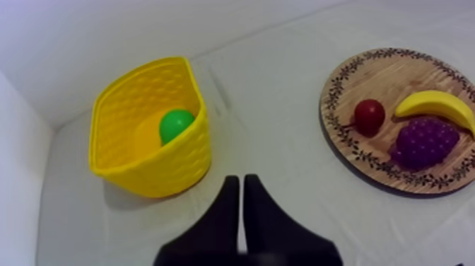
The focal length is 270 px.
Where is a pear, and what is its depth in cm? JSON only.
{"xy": [174, 125], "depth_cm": 43.5}
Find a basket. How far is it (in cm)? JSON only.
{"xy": [141, 170], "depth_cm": 34.0}
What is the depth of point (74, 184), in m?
0.51
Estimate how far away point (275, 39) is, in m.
0.63
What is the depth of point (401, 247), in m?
0.28
